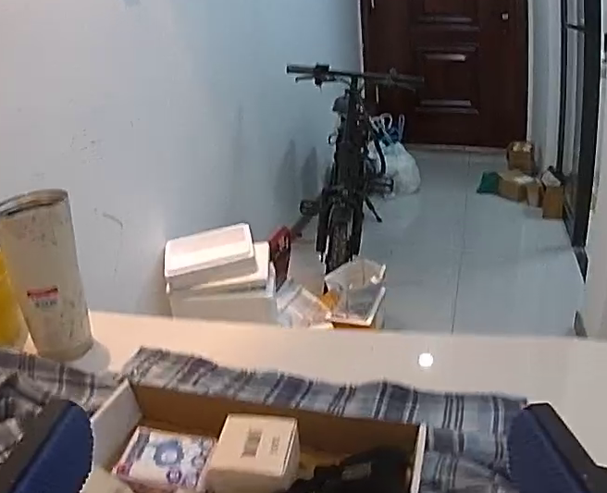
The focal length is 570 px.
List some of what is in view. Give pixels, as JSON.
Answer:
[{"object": "bicycle", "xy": [349, 179]}]

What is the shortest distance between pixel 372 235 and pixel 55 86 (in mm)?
1867

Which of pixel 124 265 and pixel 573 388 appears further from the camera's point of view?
pixel 124 265

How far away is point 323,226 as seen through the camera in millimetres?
2018

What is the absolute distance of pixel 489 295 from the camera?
83.19 inches

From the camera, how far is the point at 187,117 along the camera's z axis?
5.494ft

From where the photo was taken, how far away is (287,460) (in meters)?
0.349

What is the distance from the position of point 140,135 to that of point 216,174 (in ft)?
1.587

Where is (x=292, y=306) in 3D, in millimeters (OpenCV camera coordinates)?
(-34, 195, 1845)

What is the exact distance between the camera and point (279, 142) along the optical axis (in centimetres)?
249.2

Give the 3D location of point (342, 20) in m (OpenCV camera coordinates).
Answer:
(0.254, -1.441, 3.435)

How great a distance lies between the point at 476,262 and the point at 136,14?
171.3cm

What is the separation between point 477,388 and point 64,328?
40.1 centimetres

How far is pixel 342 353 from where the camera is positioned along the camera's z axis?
54.6 cm

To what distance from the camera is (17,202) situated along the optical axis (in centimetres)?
53.0

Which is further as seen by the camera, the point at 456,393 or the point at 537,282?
the point at 537,282

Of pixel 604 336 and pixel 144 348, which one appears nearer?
pixel 144 348

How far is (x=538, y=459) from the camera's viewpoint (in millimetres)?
102
